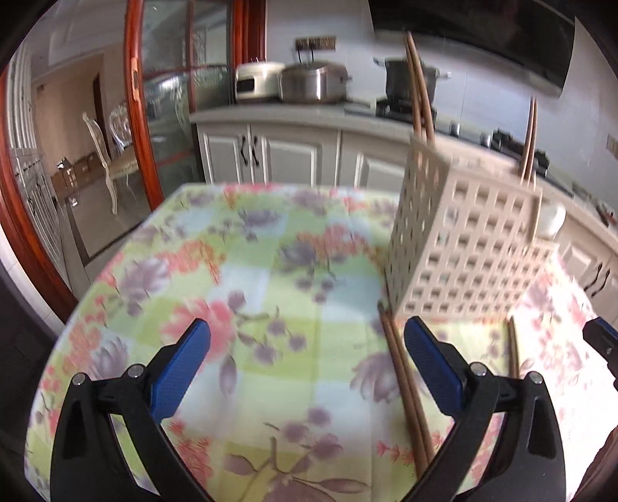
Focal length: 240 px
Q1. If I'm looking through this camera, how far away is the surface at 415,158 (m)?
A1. 0.158 m

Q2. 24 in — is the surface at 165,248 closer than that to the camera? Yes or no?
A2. yes

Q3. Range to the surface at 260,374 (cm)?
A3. 16.3 cm

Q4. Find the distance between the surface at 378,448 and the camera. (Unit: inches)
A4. 4.6 in

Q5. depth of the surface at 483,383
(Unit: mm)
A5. 54 mm

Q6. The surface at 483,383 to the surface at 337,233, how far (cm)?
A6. 26.1 cm

